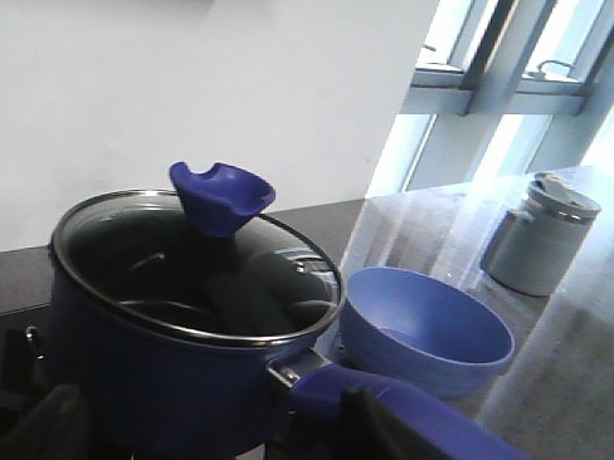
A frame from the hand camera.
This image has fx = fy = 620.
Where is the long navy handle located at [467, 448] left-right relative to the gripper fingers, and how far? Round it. I'd say 9 centimetres to the right.
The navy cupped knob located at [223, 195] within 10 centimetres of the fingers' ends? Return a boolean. False
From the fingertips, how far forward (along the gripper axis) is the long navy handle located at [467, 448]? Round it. Estimated 9 centimetres.
